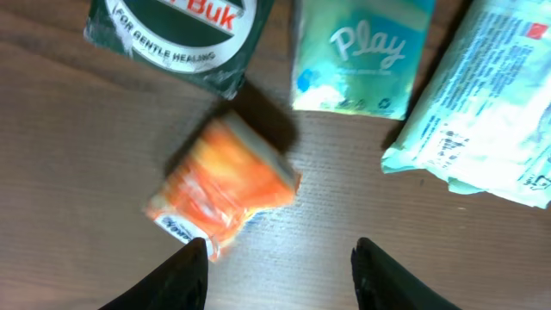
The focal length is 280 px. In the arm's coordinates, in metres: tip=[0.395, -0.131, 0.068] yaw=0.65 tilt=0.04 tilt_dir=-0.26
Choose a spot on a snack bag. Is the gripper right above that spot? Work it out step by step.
Snack bag: pixel (234, 180)
Going straight down, the gripper lands at: (273, 182)
Offset right in the image: about -0.018 m
Offset up in the image: about 0.003 m
Image right, in the arm's axes = (cos(yaw), sin(yaw)) = (cos(0.65), sin(0.65)) = (0.796, 0.605)
Image up, in the arm's axes = (-sin(yaw), cos(yaw)) = (-0.605, 0.796)
Move = offset right * image right + offset up * image up = -0.018 * (0.796, 0.605) + 0.003 * (-0.605, 0.796) = (-0.016, -0.009) m
New position = tip + move = (0.395, -0.131) + (-0.016, -0.009) = (0.379, -0.140) m
Length of the move = sqrt((-0.016)^2 + (-0.009)^2) = 0.018 m
Lined up (within 0.02 m)? 0.018 < 0.02, so yes
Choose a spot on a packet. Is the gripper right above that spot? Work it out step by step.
Packet: pixel (192, 37)
Going straight down, the gripper lands at: (273, 182)
Offset right in the image: about -0.032 m
Offset up in the image: about 0.064 m
Image right, in the arm's axes = (cos(yaw), sin(yaw)) = (cos(0.65), sin(0.65)) = (0.796, 0.605)
Image up, in the arm's axes = (-sin(yaw), cos(yaw)) = (-0.605, 0.796)
Move = offset right * image right + offset up * image up = -0.032 * (0.796, 0.605) + 0.064 * (-0.605, 0.796) = (-0.064, 0.032) m
New position = tip + move = (0.395, -0.131) + (-0.064, 0.032) = (0.331, -0.099) m
Length of the move = sqrt((-0.064)^2 + 0.032^2) = 0.072 m
Lined up (within 0.02 m)? 0.072 >= 0.02, so no
